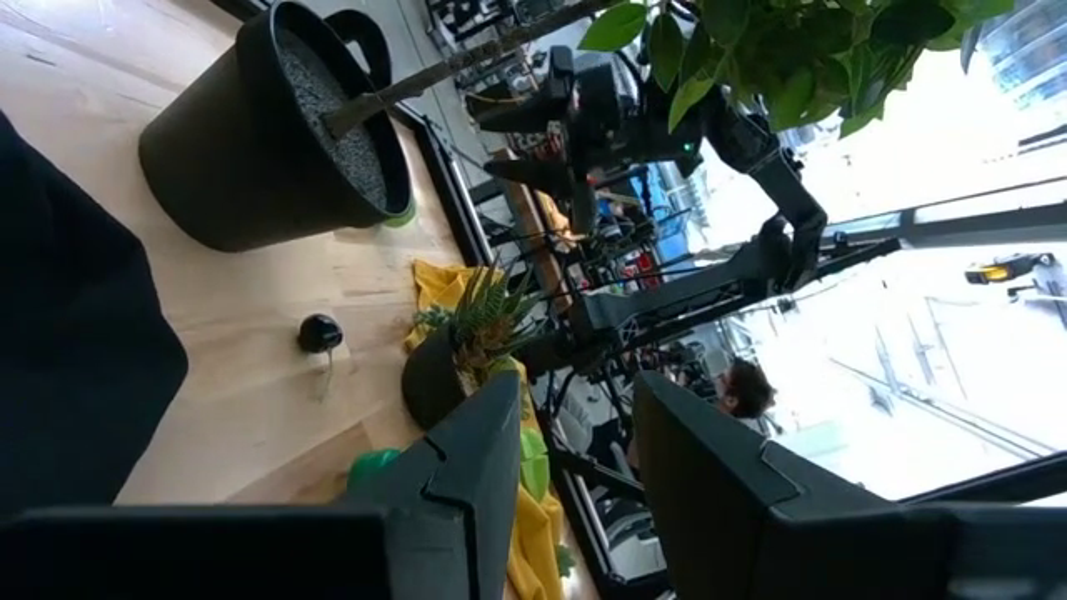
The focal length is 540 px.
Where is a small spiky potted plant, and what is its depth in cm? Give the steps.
Position in the image: (479, 332)
Edge pixels: (402, 388), (526, 290)
Span in the image = sqrt((526 - 402)^2 + (388 - 290)^2) = 158 px
Actual span: about 13.0 cm
Distance = focal length * actual span / span in the image = 540 * 13.0 / 158 = 44.4 cm
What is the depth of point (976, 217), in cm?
222.4
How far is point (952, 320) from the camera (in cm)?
348.9
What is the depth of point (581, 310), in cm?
73.4
